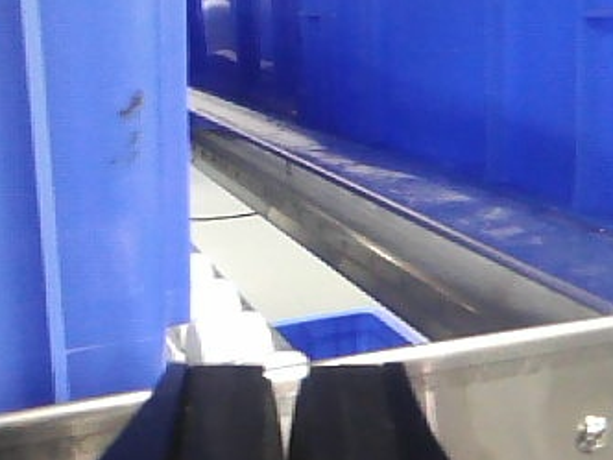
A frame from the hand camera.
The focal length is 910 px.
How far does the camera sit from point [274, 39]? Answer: I'd estimate 65.8 centimetres.
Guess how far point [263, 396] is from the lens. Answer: Looks like 10.0 centimetres.
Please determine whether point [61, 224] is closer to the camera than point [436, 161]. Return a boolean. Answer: true
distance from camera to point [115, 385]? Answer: 20.4 centimetres.
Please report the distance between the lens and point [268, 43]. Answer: Around 66.7 centimetres.
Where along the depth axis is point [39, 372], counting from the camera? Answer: I'd estimate 19.2 centimetres.
